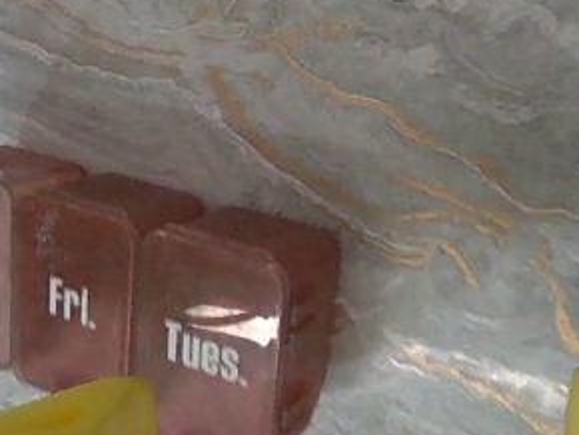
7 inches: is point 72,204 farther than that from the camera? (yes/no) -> No.
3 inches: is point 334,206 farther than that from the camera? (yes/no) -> Yes.
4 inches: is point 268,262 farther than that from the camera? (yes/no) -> Yes.
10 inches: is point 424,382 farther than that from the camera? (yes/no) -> No.
